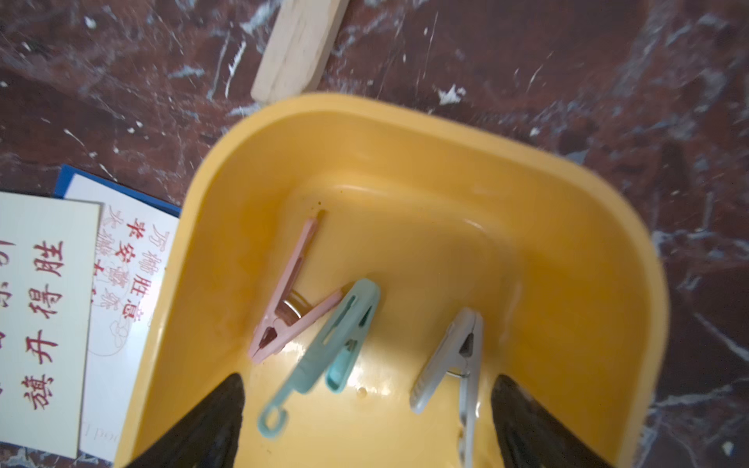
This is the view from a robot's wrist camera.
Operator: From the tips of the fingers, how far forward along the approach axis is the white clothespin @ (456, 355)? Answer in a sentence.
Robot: Moving straight along its axis, the tool tip reaches the level of the white clothespin @ (456, 355) after 3.7 cm.
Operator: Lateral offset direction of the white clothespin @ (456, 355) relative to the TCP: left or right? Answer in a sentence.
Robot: To reach the white clothespin @ (456, 355), the hand has to go right.
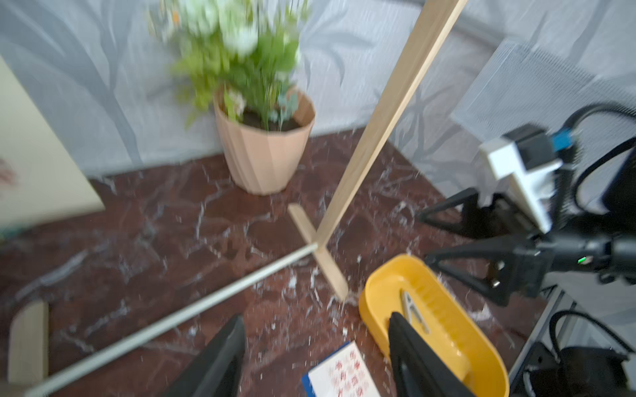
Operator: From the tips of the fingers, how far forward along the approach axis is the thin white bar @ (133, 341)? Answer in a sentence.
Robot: Moving straight along its axis, the tool tip reaches the level of the thin white bar @ (133, 341) after 12.8 cm.
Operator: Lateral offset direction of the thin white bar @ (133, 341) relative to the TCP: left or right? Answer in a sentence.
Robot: To reach the thin white bar @ (133, 341), the hand has to go left.
